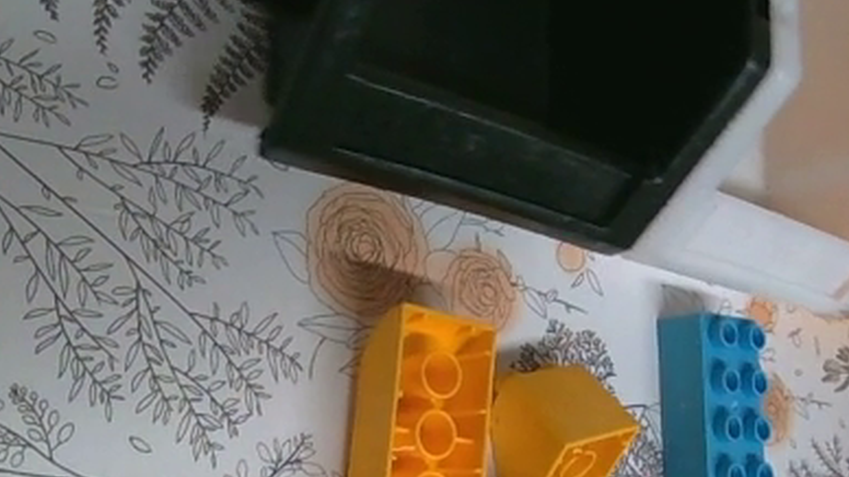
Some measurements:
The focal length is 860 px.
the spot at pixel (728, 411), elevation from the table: 2.3 cm
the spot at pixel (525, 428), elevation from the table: 1.6 cm
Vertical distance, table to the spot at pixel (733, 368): 1.9 cm
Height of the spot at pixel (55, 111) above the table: 0.0 cm
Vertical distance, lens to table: 20.3 cm
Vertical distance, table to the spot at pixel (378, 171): 3.1 cm
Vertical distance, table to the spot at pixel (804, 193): 1.7 cm
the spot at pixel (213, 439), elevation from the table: 0.0 cm
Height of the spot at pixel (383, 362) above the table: 1.6 cm
